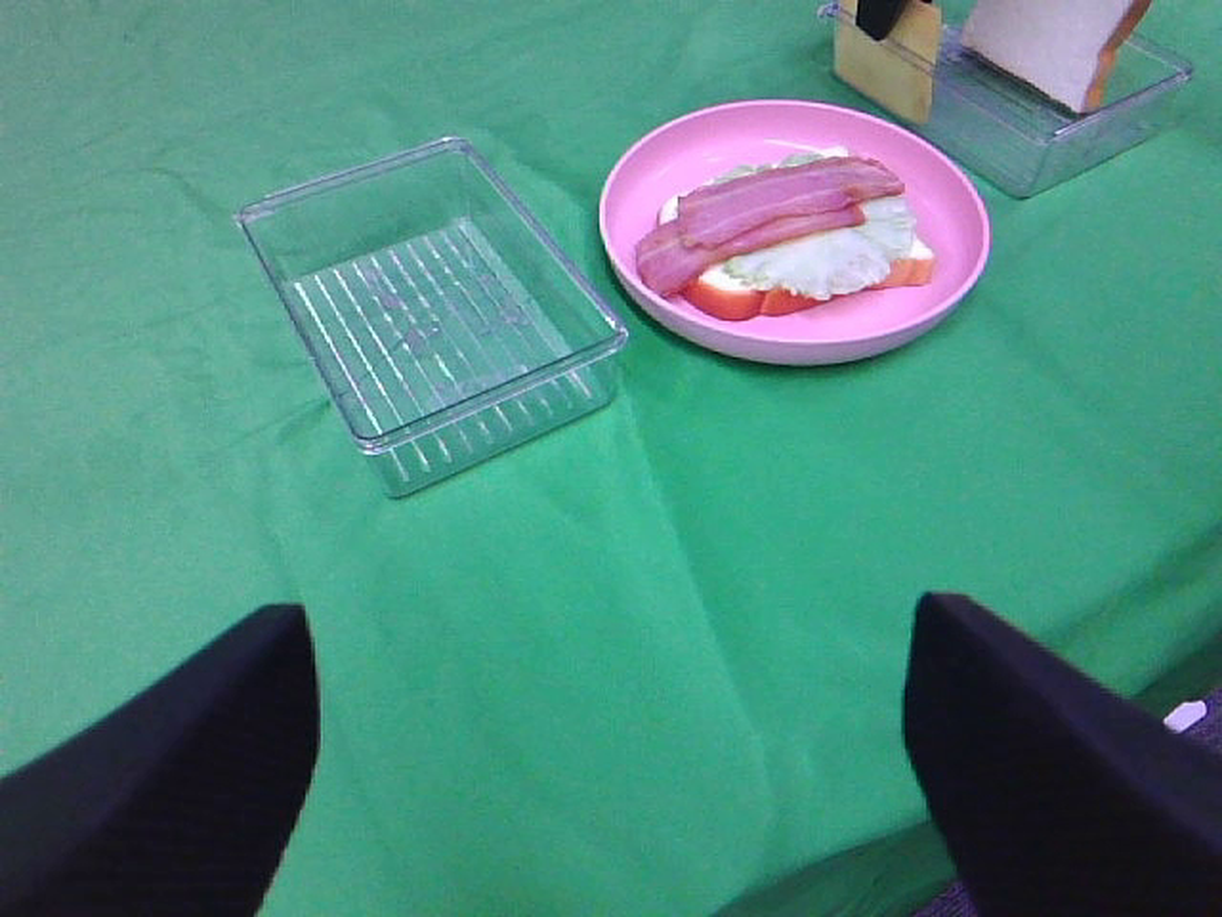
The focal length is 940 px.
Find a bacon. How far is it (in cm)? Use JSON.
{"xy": [718, 211], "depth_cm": 51.6}
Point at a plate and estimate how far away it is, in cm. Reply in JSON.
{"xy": [690, 151], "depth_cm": 58.0}
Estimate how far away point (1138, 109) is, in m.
0.569
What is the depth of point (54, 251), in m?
0.554
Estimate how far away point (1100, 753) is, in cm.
8.1
